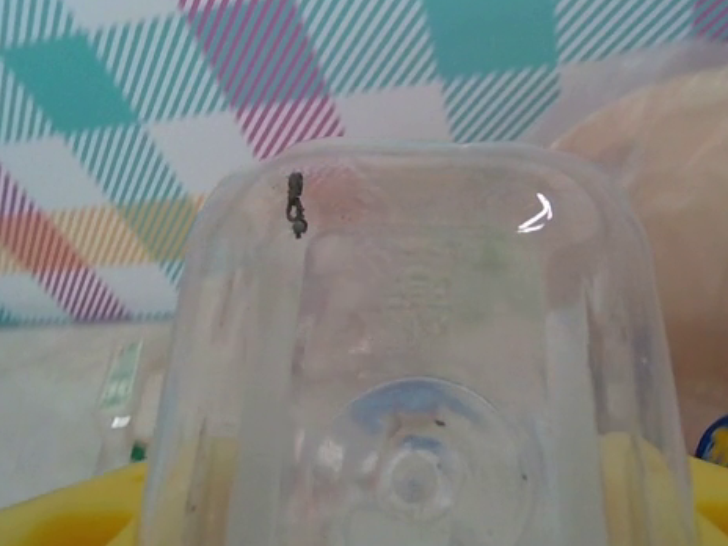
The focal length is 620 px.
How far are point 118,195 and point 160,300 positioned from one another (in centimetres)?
16.8

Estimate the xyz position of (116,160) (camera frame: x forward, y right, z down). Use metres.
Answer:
(0.577, -0.228, -0.104)

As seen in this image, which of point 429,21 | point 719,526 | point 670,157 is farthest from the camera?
point 429,21

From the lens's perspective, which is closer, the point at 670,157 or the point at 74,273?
the point at 670,157

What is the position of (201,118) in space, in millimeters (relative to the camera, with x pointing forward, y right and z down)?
(521, -137, -131)

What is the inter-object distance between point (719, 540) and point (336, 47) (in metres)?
0.44

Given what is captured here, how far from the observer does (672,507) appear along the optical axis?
67 mm

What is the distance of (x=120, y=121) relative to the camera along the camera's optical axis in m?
0.54

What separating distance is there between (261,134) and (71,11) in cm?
16.6

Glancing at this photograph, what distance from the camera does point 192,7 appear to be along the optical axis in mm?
441

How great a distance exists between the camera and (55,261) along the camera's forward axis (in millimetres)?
717

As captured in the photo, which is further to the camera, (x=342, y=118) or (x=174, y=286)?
(x=174, y=286)

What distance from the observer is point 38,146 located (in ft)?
1.90

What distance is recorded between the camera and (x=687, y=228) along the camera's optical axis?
380mm

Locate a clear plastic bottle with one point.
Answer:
(413, 378)

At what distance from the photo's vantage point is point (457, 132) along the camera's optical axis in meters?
0.49

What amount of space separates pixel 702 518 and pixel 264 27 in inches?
17.51

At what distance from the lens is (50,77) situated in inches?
20.21
